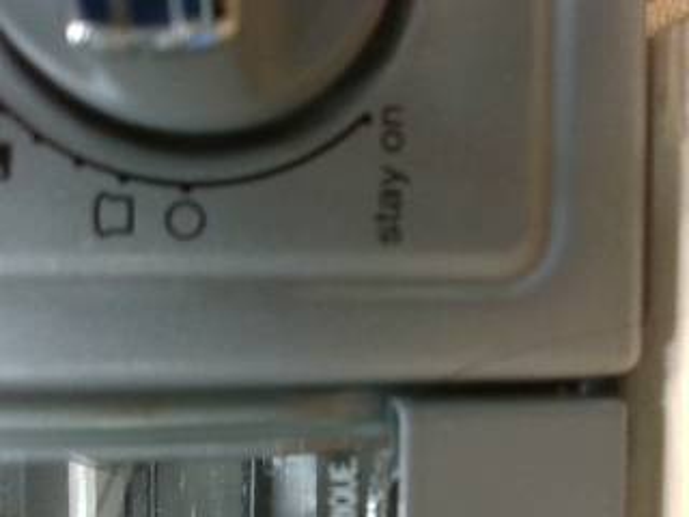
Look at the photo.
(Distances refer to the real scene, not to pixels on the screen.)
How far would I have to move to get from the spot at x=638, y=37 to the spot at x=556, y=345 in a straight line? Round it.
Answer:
Roughly 3 cm in a straight line.
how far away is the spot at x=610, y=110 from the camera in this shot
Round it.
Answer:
Close to 6 cm.
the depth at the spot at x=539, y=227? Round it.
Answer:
Close to 6 cm.
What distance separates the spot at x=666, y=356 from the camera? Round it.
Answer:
Roughly 7 cm.
